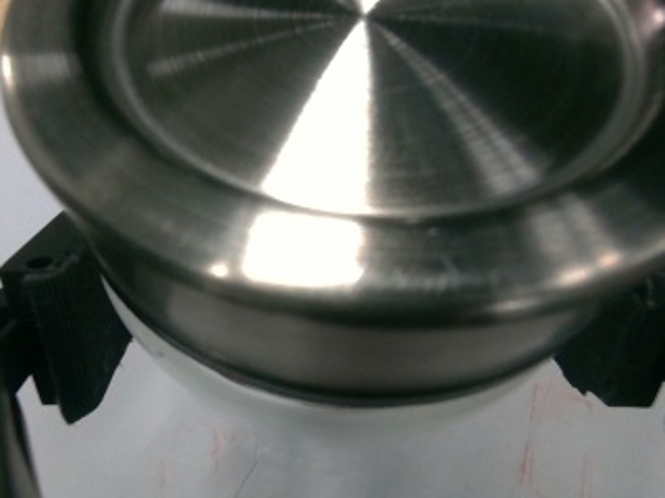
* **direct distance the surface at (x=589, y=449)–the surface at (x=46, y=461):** 0.226 meters
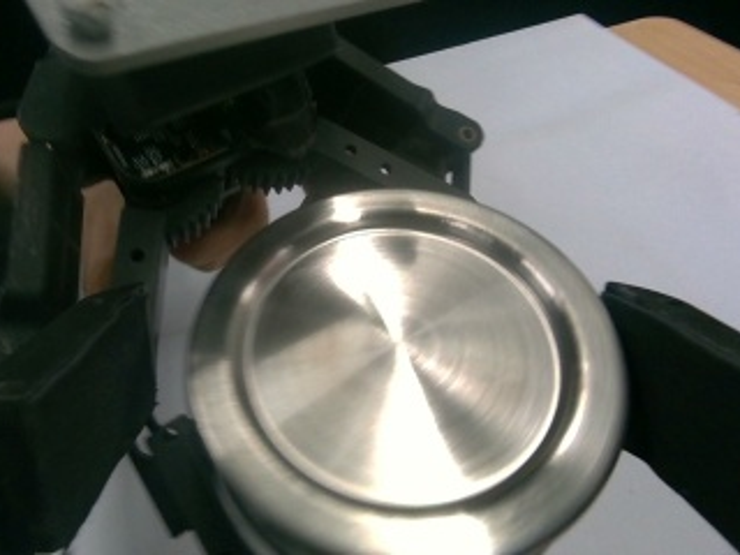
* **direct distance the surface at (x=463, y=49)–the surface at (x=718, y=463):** 0.480 meters
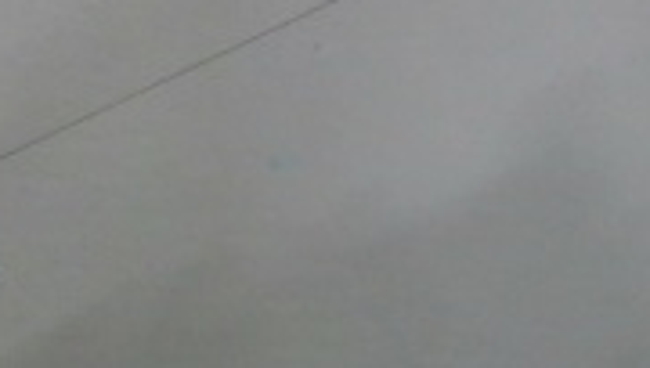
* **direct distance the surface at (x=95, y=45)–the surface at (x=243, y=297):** 0.056 meters
